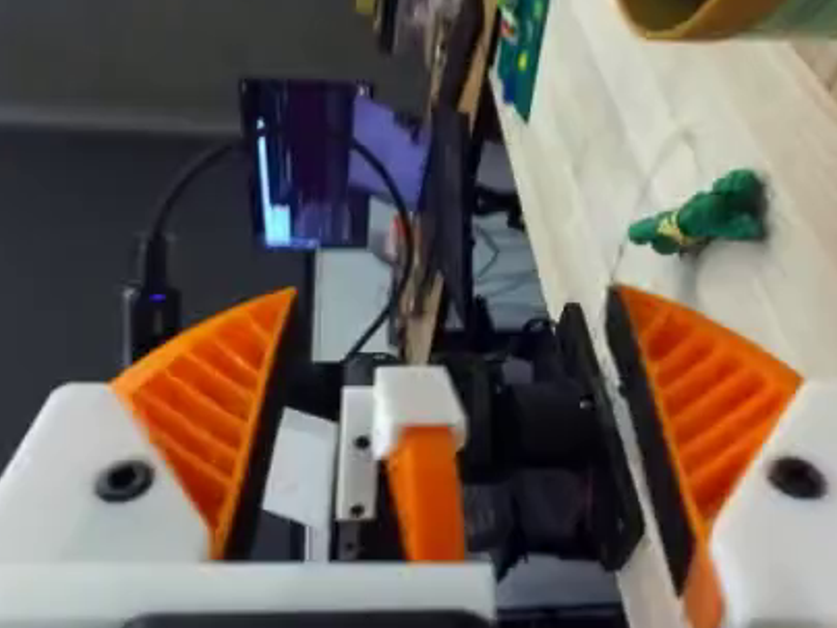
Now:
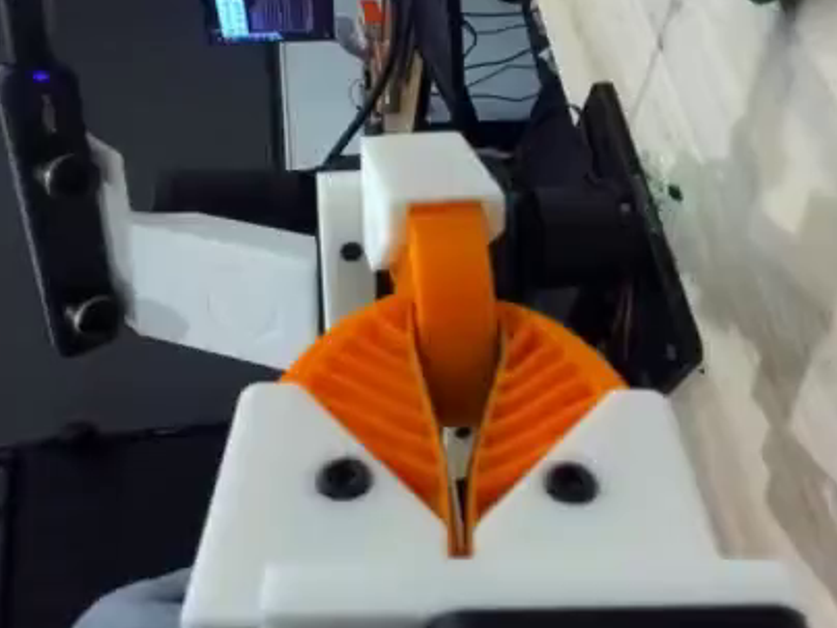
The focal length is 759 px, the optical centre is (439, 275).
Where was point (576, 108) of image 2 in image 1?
[554, 323]
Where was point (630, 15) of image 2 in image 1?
[591, 253]
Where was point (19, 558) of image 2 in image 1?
out of view
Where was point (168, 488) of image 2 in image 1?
out of view
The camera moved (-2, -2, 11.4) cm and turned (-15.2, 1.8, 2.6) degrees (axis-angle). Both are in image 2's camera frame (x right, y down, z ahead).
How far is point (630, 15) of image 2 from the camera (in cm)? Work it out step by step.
Same point in image 1: (591, 253)
Lens distortion: small
With the camera's turn undone = (591, 253) rotated by (15.2, -1.8, -2.6) degrees = (567, 39)
Disparity in x = 567 − 630 = -63 px
Pixels from centre = 567 − 439 = 128 px
Depth = (focal length × move right − pixels from centre × move ahead) / disparity = (759 × (-2) − 128 × 11.4) / (-63) = (-1518 − 1459.2) / (-63) = -2977.2 / (-63) = 47.3 cm
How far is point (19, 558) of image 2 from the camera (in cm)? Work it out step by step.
Same point in image 1: out of view, so can't triangulate
Estimated depth ≈ 128.6 cm
